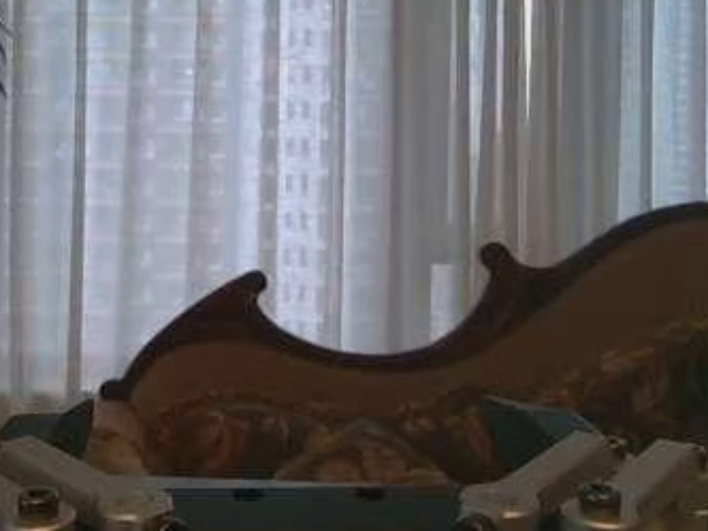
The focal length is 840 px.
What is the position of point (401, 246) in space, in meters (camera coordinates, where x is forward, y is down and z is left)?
(2.574, -0.061, -0.138)

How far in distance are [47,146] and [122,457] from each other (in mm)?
1265

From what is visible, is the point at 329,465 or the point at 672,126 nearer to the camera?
the point at 329,465

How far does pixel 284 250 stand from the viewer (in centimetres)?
253.3

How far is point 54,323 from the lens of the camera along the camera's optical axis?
8.067 ft

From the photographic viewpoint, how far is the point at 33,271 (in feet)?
8.023

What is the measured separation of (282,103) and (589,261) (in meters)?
1.021

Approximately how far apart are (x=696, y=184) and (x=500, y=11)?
794 millimetres

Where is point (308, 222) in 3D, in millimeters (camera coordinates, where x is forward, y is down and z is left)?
(2538, -131, 142)

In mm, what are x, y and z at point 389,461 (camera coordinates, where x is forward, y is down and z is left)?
(1596, 361, -60)

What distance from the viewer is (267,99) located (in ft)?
8.213

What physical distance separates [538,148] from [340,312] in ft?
2.558

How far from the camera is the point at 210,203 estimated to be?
2.498 m

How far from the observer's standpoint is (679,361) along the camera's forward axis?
1.776 meters

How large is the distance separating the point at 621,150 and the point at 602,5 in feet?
1.470

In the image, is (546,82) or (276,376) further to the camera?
(546,82)

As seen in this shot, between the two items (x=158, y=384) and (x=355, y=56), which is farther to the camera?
(x=355, y=56)

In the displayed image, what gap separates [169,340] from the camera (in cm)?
188.1

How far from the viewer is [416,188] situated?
2.571 metres

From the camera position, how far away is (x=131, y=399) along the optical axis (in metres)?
1.852

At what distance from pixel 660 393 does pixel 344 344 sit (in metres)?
1.014
